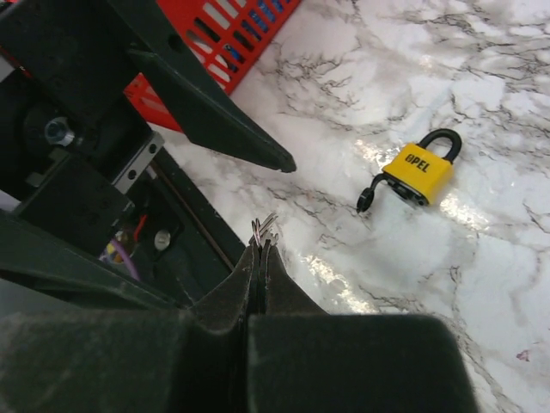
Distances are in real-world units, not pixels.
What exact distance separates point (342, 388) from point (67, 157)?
165mm

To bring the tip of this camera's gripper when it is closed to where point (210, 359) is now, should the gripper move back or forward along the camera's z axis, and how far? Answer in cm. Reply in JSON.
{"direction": "back", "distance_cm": 10.1}

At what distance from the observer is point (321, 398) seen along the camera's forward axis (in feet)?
0.096

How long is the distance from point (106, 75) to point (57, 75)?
0.022 m

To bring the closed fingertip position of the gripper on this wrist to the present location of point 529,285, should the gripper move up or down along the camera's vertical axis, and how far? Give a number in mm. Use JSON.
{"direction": "down", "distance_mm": 36}

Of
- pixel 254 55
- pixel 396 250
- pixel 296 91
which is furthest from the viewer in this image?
pixel 254 55

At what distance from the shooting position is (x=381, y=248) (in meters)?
0.306

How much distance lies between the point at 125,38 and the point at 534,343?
0.314 meters

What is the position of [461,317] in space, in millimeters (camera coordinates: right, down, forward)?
(143, 85, 260)

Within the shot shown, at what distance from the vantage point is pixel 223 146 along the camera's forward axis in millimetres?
190

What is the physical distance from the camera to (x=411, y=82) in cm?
32.4

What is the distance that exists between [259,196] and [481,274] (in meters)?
0.233

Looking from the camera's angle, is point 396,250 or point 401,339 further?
point 396,250

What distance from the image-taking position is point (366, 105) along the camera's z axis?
34.4 cm

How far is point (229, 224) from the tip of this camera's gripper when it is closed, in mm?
264

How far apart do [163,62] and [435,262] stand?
24.9 cm

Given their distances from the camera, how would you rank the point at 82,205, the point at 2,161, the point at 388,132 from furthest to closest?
1. the point at 388,132
2. the point at 82,205
3. the point at 2,161

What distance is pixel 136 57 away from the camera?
15.6 cm

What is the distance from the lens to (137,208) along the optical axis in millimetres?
480

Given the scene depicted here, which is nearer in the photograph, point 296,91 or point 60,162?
point 60,162

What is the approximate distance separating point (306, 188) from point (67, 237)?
0.242 m

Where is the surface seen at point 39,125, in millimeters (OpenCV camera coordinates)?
(-108, -38, 152)

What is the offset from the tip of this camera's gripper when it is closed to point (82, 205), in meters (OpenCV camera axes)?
(-0.090, -0.021, 0.015)

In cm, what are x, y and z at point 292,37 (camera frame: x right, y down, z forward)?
(1.9, -21.3, 41.9)

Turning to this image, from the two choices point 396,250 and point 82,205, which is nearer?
point 82,205

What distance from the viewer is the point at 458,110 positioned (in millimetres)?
295

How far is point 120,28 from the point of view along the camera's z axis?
0.146 meters
